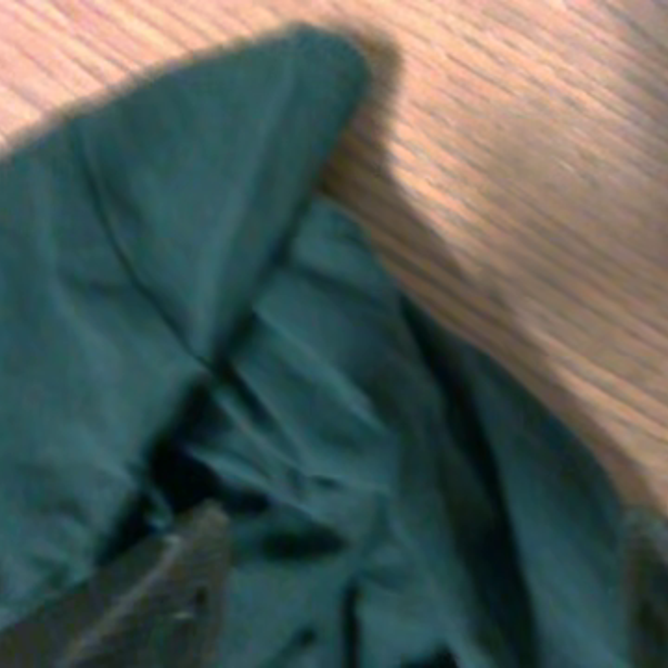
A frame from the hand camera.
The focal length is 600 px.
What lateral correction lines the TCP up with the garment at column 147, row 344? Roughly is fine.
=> left 9 cm
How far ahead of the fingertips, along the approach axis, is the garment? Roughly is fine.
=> 9 cm
